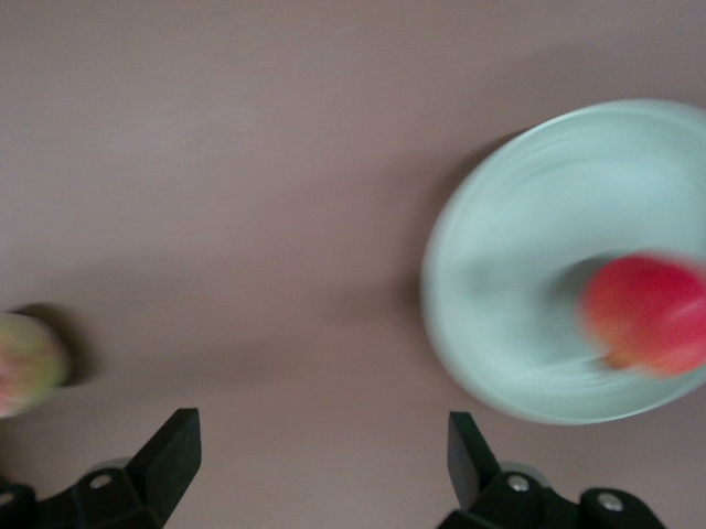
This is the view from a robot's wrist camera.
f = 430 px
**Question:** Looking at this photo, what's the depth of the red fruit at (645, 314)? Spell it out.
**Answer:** twenty-six centimetres

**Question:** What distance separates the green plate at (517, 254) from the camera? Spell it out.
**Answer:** thirty centimetres

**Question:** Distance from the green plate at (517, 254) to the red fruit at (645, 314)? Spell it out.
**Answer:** nine centimetres

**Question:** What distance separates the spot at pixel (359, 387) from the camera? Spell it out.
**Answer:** thirty-five centimetres

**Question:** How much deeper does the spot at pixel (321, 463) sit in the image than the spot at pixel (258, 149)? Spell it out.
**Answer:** seven centimetres

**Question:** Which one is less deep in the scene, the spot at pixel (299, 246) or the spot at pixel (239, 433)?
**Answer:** the spot at pixel (299, 246)

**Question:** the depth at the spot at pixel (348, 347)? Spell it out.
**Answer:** thirty-four centimetres

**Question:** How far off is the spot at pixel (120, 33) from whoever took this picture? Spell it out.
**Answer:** twenty-eight centimetres

